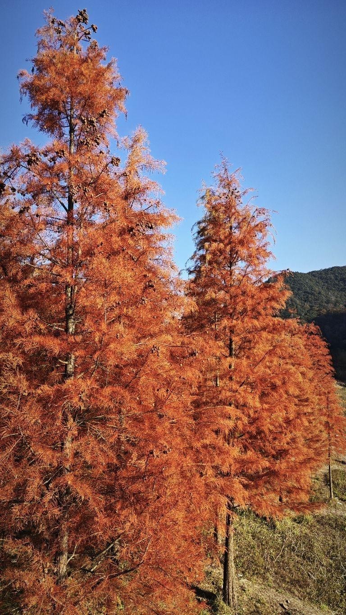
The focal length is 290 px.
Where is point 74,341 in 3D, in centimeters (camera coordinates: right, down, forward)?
(-157, 54, 458)

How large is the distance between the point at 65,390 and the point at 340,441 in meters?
20.9

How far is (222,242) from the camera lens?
8.71 meters

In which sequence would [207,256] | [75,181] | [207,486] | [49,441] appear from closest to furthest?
[49,441] < [75,181] < [207,486] < [207,256]

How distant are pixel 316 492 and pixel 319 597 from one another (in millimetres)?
10128

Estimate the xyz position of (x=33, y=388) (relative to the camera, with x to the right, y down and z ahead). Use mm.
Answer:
(-2106, 1221, 4344)

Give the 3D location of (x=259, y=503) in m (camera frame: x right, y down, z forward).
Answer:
(2.16, 4.91, 7.23)

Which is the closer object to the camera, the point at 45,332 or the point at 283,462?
the point at 45,332

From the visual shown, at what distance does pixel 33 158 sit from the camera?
478 cm

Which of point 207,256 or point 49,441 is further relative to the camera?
point 207,256

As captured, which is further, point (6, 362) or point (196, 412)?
point (196, 412)

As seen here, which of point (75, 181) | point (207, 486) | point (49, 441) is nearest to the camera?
point (49, 441)

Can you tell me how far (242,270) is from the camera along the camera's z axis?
8.49m

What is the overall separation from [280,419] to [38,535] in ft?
20.0

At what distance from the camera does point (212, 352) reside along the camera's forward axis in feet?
24.2

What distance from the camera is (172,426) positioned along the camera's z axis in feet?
17.1

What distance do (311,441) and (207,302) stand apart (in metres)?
11.5

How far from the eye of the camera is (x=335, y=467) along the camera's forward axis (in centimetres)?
2514

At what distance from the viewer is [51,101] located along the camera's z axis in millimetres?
5293

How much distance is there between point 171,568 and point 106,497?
4.96 ft

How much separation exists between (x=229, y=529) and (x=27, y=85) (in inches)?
460

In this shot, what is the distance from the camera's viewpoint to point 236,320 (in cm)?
794

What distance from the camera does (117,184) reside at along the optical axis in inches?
211
